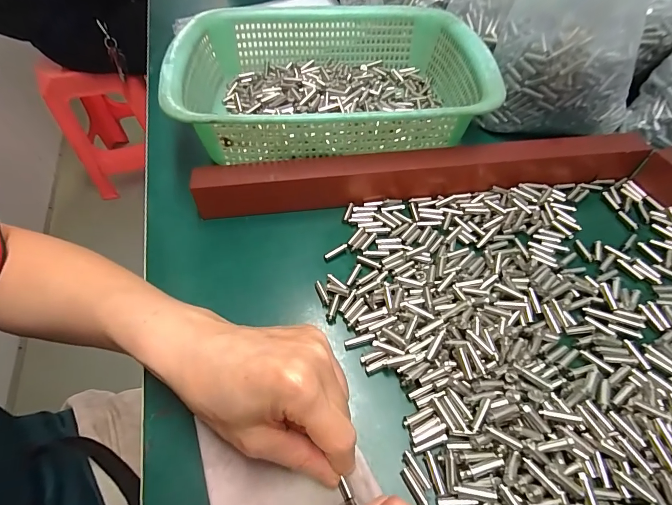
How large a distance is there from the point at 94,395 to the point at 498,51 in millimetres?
581

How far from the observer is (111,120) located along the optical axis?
1.49 m

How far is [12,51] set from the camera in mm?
1068

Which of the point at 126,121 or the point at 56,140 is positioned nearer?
the point at 56,140

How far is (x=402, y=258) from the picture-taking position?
0.29 metres

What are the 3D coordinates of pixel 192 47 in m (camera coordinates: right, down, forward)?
(-0.143, -0.205, 0.363)

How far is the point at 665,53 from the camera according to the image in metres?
0.36

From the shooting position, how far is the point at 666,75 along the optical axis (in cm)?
34.5

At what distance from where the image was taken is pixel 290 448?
18.7 centimetres

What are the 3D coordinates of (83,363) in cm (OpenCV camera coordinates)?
(-30.4, 13.3, 43.6)

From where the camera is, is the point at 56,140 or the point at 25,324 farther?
the point at 56,140

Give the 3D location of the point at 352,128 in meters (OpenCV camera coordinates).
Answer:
(0.014, -0.105, 0.307)

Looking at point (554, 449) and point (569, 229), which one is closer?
point (554, 449)

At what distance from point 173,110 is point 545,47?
0.32 m

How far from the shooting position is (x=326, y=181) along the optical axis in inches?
12.08

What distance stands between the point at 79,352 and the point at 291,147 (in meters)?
0.36

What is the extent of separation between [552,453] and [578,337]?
85 millimetres

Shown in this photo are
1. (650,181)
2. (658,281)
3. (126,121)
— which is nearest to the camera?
(658,281)

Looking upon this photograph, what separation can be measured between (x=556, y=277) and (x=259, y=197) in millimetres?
243

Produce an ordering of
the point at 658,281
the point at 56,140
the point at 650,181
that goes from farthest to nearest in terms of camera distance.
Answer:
the point at 56,140 > the point at 650,181 > the point at 658,281

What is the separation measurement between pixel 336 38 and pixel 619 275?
0.38m

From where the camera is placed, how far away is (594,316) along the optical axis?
256 millimetres

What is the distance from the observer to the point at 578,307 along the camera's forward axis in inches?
10.33
